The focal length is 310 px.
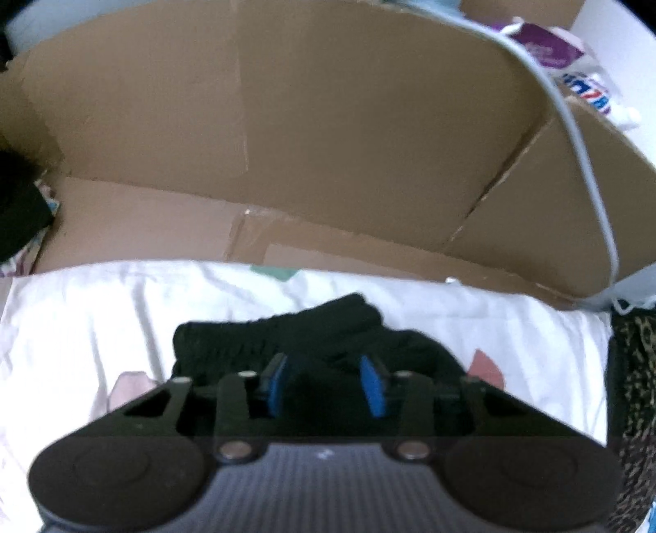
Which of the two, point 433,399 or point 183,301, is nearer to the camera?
point 433,399

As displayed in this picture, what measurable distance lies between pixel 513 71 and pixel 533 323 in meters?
0.204

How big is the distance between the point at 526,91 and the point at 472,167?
0.285 feet

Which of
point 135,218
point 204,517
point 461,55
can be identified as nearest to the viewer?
point 204,517

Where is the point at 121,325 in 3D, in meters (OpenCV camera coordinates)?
(-0.155, 0.035, 0.193)

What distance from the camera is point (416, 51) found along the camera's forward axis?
0.437 feet

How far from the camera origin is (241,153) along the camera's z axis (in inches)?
9.05

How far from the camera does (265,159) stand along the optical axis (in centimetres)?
23.5

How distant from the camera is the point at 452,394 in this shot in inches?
3.13

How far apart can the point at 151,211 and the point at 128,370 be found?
0.161 m

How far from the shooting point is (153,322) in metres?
0.205

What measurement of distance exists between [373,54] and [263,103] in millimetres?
84

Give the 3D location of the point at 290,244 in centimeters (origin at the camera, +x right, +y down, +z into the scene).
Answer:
(-3.1, -3.3, 28.3)

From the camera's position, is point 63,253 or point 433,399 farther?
point 63,253

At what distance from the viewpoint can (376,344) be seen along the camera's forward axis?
18.0 centimetres

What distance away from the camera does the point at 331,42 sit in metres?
0.135

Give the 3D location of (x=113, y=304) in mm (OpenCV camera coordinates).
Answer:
(-168, 19, 200)

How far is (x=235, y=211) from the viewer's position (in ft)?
0.928

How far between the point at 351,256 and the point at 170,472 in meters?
0.259

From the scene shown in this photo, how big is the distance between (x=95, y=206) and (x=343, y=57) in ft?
0.937

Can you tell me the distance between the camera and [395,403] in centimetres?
8.9

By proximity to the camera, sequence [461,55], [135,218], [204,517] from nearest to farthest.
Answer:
[204,517] < [461,55] < [135,218]

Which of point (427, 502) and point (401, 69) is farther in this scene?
point (401, 69)
